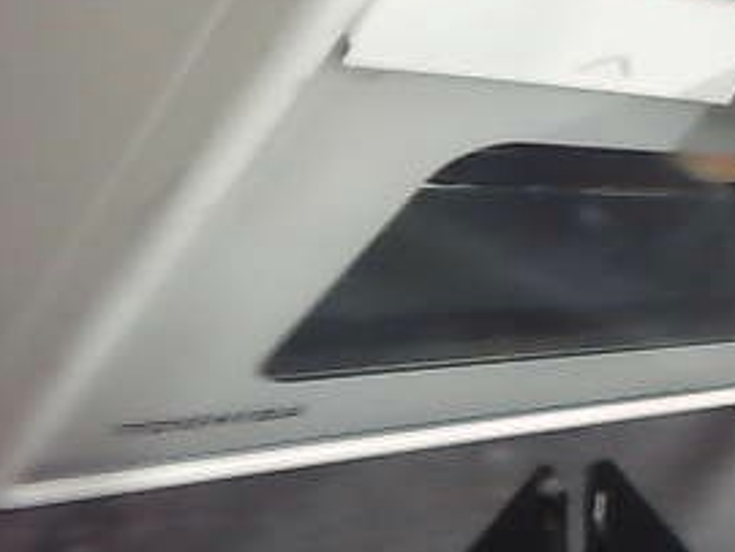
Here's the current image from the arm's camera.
The range from the camera to the spot at x=431, y=61 is 16.1 cm.
The range from the camera to the spot at x=63, y=254 is 20.9 cm.
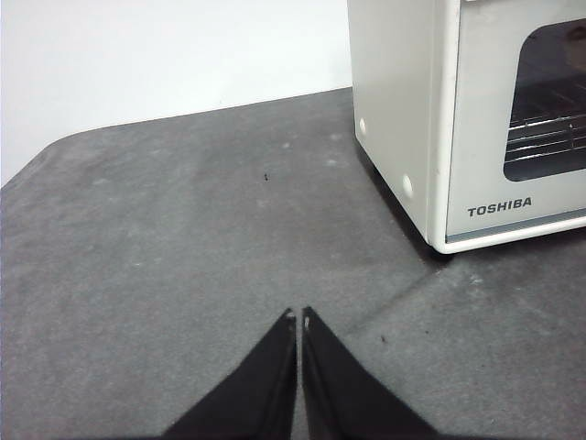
The range from the camera to the spot at x=28, y=102 is 66.2 cm.
The range from the camera to the spot at x=407, y=110 is 26.6 cm.
